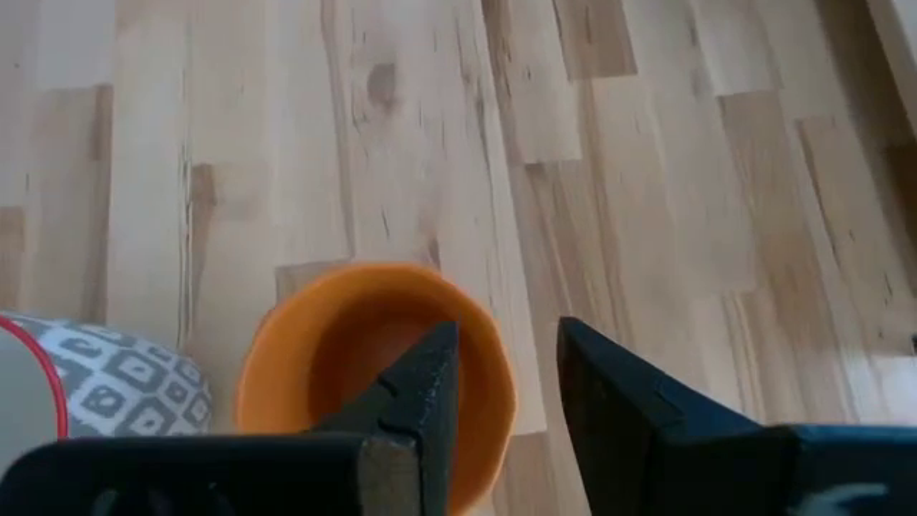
In this image, how far are the gripper's fingertips from the orange mug near x=338, y=331?
A. 1108 mm
B. 253 mm
C. 529 mm
D. 121 mm
D
